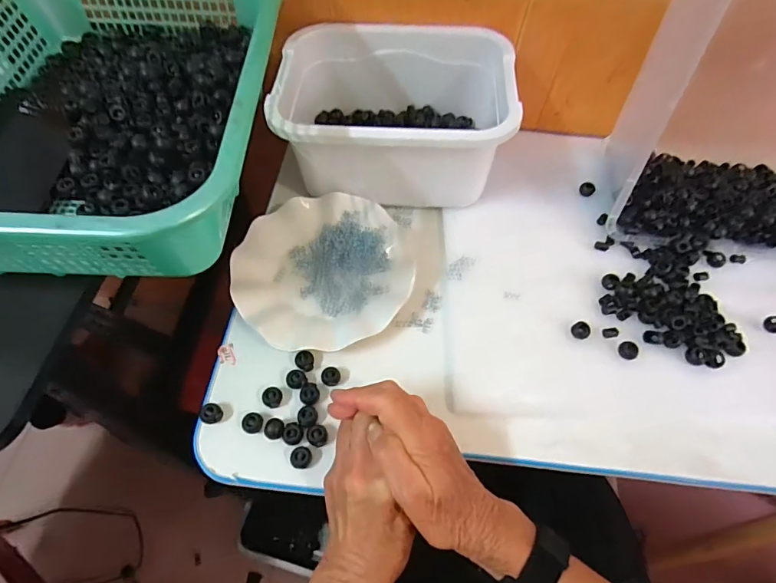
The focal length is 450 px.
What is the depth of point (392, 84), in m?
0.46
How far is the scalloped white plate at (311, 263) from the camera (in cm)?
46.7
